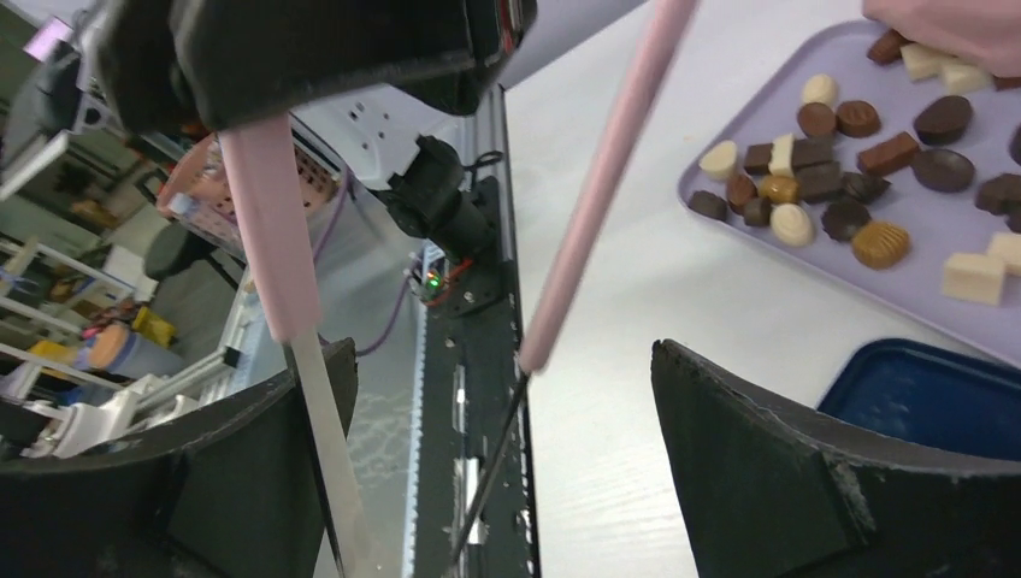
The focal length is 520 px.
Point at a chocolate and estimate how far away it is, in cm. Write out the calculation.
Position in the image: (940, 167)
Edge pixels: (942, 149), (942, 192)
Apparent span = 192 - 149 = 43 px
Physical span ≈ 2.7 cm
Distance = focal length · physical span / apparent span = 520 · 2.7 / 43 = 32.7 cm
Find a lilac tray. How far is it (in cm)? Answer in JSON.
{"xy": [948, 225], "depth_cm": 33.1}
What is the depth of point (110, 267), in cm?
409.7
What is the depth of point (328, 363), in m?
0.124
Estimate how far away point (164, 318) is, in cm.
373.6
